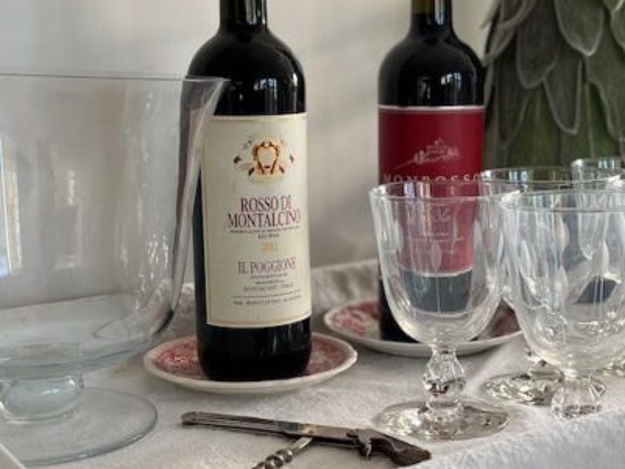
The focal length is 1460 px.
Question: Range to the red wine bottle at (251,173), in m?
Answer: 0.857

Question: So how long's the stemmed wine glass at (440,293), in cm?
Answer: 14.7

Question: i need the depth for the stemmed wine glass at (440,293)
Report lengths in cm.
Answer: 83.6

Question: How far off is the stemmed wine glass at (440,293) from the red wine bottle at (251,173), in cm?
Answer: 13.2

